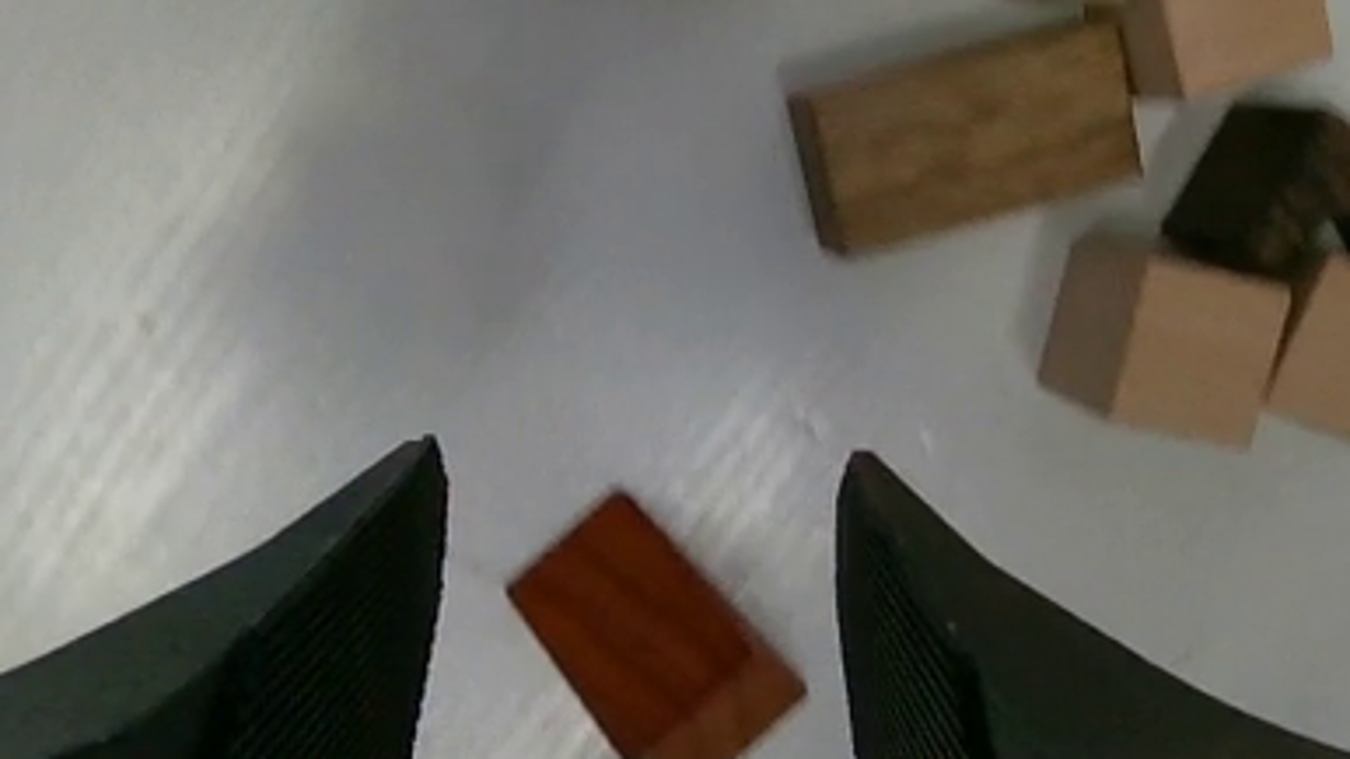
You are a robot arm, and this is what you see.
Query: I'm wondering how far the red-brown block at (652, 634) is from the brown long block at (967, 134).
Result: 10.4cm
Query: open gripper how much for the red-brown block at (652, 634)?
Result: roughly 3.1cm
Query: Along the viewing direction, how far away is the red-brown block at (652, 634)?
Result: Roughly 24.1cm from the viewpoint.
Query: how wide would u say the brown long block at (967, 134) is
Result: Maybe 3.0cm.
